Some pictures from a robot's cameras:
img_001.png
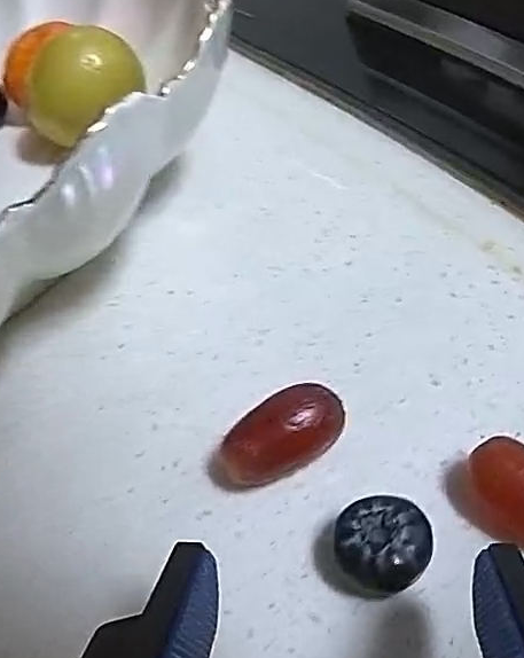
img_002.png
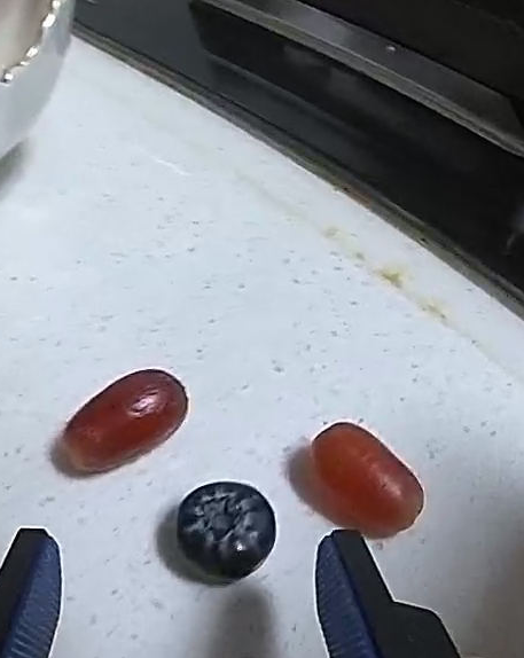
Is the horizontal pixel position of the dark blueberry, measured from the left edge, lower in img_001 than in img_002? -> no
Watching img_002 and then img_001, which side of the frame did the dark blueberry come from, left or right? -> left
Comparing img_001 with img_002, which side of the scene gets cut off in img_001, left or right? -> right
